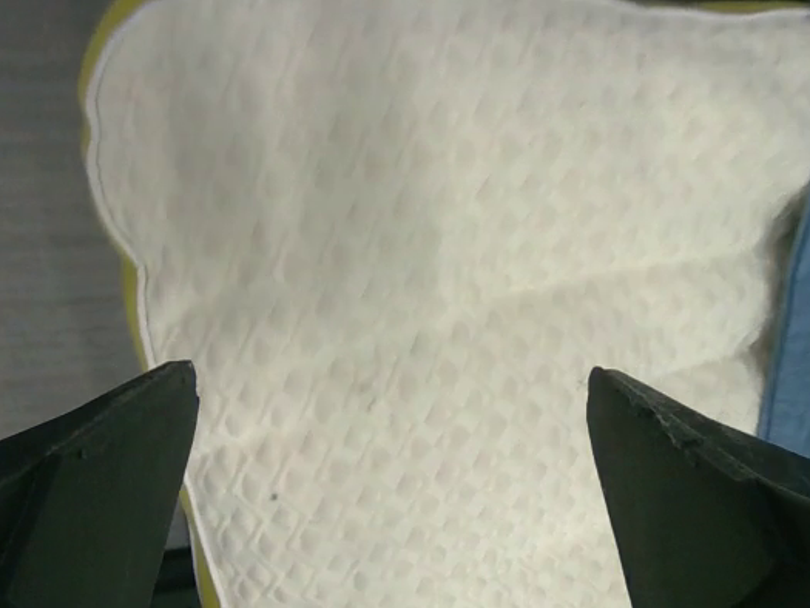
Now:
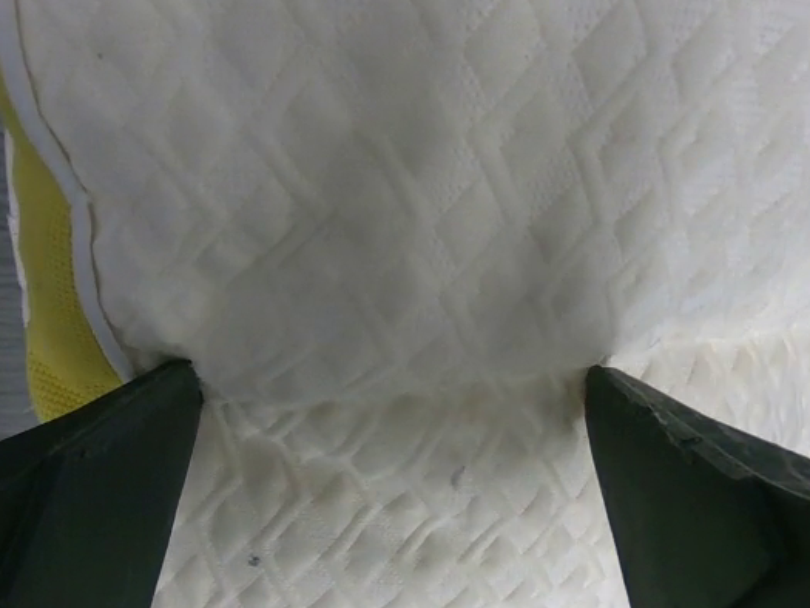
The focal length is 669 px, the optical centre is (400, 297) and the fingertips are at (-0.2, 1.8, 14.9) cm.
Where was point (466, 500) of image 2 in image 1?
[387, 417]
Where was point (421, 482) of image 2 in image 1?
[358, 412]
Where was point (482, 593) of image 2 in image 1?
[418, 476]
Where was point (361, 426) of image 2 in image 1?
[314, 386]
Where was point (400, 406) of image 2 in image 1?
[334, 366]
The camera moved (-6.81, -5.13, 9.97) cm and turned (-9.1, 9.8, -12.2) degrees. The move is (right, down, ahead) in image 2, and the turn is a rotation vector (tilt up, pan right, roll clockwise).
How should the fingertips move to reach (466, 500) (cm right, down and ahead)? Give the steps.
Match in image 1: (387, 417)
Lens distortion: small
Without the rotation = (387, 417) rotated by (9.1, -9.8, 12.2) degrees = (259, 294)
Shift in x = 259 - 466 = -207 px
Pixels from centre = 259 - 400 = -141 px
Depth = (focal length · move right - pixels from centre · move ahead) / shift = (669 · (-6.81) - (-141) · 9.97) / (-207) = (-4555.89 - (-1405.77)) / (-207) = -3150.12 / (-207) = 15.2 cm
Right of the camera = (x - centre x) · depth / focal length = (466 - 400) · 15.2 / 669 = 1.5 cm
Down from the camera = (y - centre y) · depth / focal length = (500 - 297) · 15.2 / 669 = 4.6 cm
Offset = (right, down, depth) - fingertips = (1.5, 4.6, 15.2) - (-0.2, 1.8, 14.9) = (1.7, 2.8, 0.3) cm
If I closed now, would that point be between the fingertips? no
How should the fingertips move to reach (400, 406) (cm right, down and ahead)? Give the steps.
Match in image 1: (334, 366)
Lens distortion: small
Without the rotation = (334, 366) rotated by (9.1, -9.8, 12.2) degrees = (214, 232)
Shift in x = 214 - 400 = -186 px
Pixels from centre = 214 - 400 = -186 px
Depth = (focal length · move right - pixels from centre · move ahead) / shift = (669 · (-6.81) - (-186) · 9.97) / (-186) = (-4555.89 - (-1854.42)) / (-186) = -2701.47 / (-186) = 14.5 cm
Right of the camera = (x - centre x) · depth / focal length = (400 - 400) · 14.5 / 669 = 0.0 cm
Down from the camera = (y - centre y) · depth / focal length = (406 - 297) · 14.5 / 669 = 2.4 cm
Offset = (right, down, depth) - fingertips = (0.0, 2.4, 14.5) - (-0.2, 1.8, 14.9) = (0.2, 0.6, -0.4) cm
If I closed now, would that point be between the fingertips? yes
